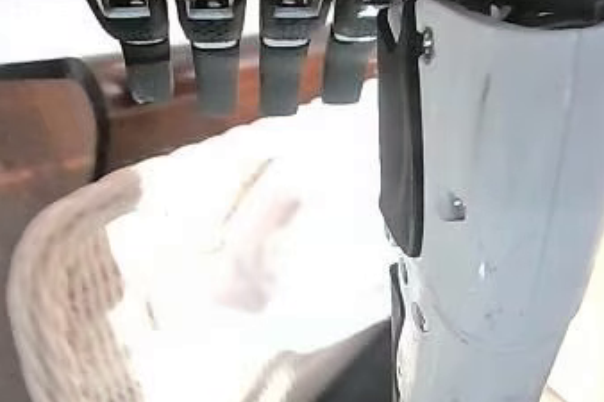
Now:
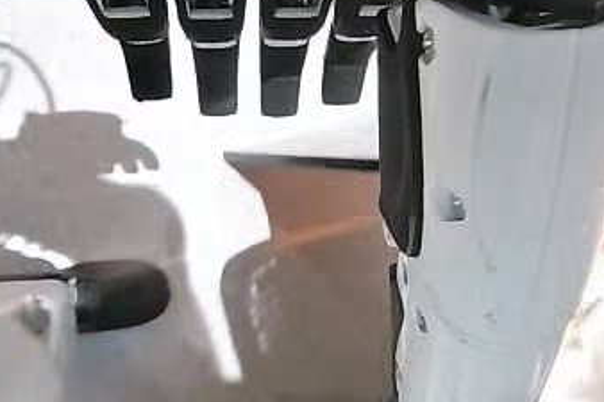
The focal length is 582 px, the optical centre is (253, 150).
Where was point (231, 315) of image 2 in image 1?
out of view
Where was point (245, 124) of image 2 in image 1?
out of view
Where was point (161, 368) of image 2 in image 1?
out of view
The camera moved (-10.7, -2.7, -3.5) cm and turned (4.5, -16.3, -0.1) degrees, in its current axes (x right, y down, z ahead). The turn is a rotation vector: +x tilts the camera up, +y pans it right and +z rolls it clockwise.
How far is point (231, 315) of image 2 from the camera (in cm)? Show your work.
Match in image 1: out of view, so can't triangulate
Depth ≈ 58.9 cm
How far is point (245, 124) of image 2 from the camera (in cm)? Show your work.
Match in image 1: out of view, so can't triangulate
Depth ≈ 62.4 cm
